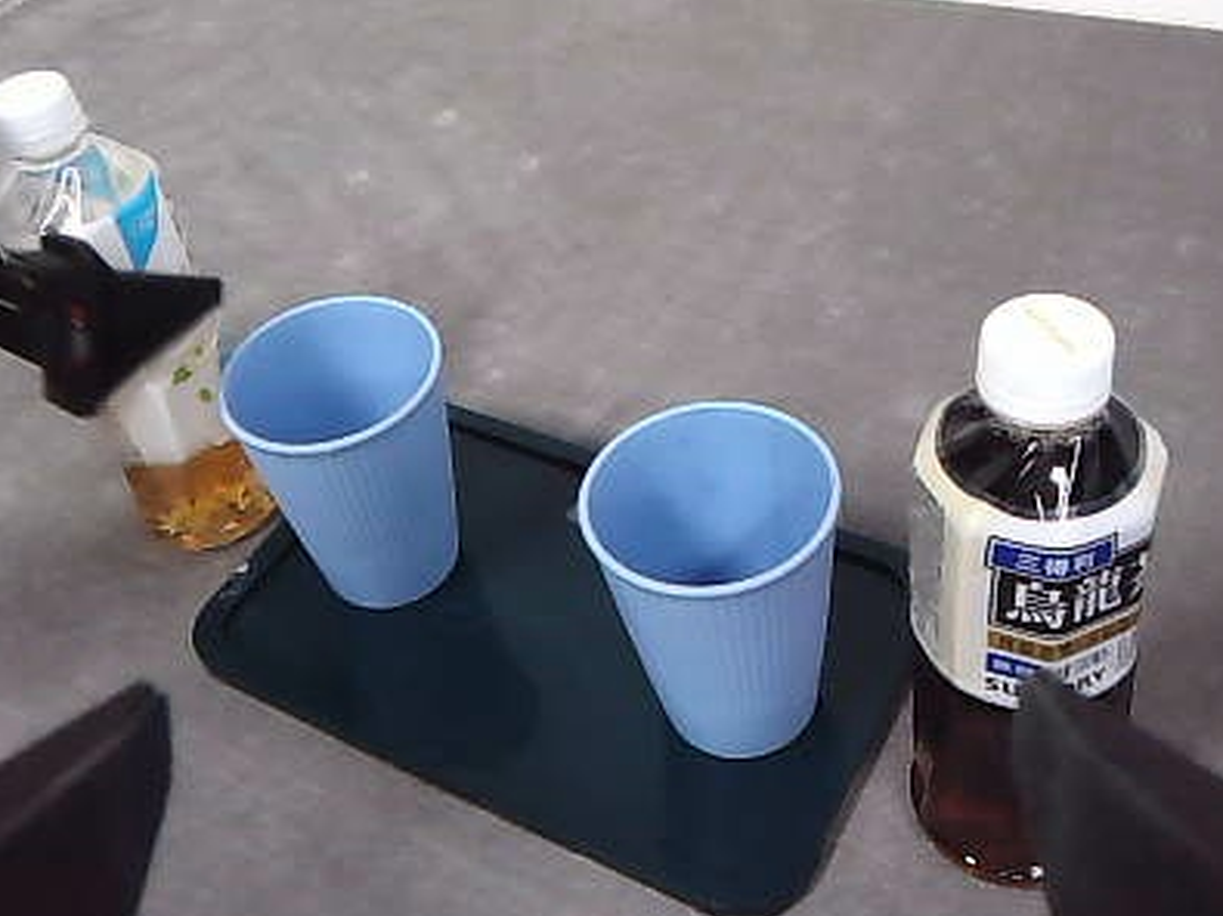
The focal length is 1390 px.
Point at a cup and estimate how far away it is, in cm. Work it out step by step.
Location: (713, 499)
Endpoints: (684, 737), (719, 405)
Size in pixels = √((719 - 684)² + (737 - 405)²) = 334 px
Physical size ≈ 11.6 cm
Depth = focal length × physical size / size in pixels = 1390 × 11.6 / 334 = 48.3 cm
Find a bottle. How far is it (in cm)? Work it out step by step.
Location: (1038, 468)
Endpoints: (910, 570), (1139, 604)
Size in pixels = √((1139 - 910)² + (604 - 570)²) = 232 px
Physical size ≈ 5.8 cm
Depth = focal length × physical size / size in pixels = 1390 × 5.8 / 232 = 34.8 cm
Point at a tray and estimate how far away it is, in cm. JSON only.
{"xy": [500, 688], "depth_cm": 52.2}
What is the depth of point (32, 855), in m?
0.097
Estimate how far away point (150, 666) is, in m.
0.558
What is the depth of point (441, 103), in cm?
83.7
